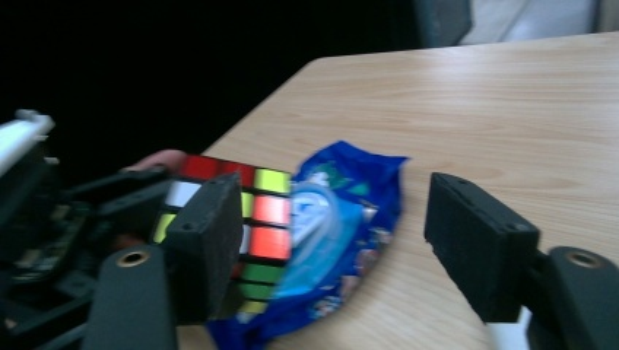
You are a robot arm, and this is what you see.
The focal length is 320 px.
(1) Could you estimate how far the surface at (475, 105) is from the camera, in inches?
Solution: The range from the camera to the surface at (475, 105) is 13.7 in.
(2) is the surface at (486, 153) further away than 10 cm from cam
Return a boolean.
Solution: true
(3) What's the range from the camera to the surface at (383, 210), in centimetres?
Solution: In this image, the depth of the surface at (383, 210) is roughly 25.0 cm.
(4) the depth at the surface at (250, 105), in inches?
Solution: The z-distance from the camera to the surface at (250, 105) is 44.6 in.
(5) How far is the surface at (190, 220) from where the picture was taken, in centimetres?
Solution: The estimated depth of the surface at (190, 220) from the camera is 7.0 cm.
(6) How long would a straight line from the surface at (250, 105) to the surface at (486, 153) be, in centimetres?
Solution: distance from the surface at (250, 105) to the surface at (486, 153) is roughly 94.8 cm
